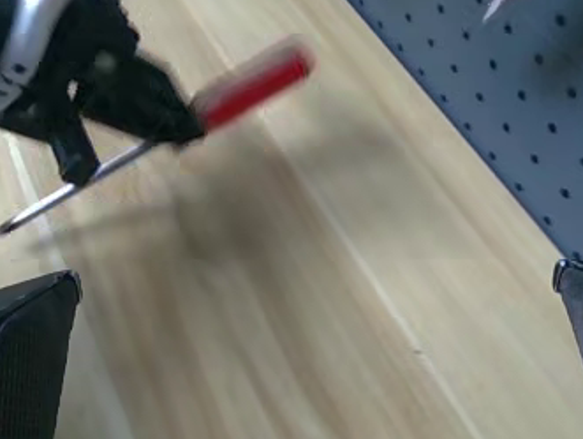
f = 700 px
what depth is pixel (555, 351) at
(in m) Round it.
0.33 meters
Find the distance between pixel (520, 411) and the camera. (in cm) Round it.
31 centimeters
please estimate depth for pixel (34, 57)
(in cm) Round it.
25 centimeters
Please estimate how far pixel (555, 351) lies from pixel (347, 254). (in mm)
108 millimeters
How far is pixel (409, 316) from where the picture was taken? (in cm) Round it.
34 centimeters
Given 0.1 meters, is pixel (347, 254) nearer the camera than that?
no
